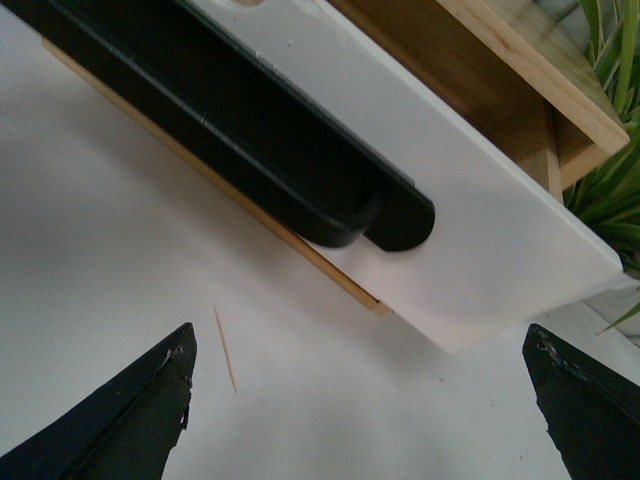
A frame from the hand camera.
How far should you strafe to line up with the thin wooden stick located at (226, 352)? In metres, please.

0.067m left, more or less.

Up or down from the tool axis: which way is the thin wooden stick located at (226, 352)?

Move the gripper down.

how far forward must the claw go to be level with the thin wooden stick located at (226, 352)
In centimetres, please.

Approx. 10.6cm.

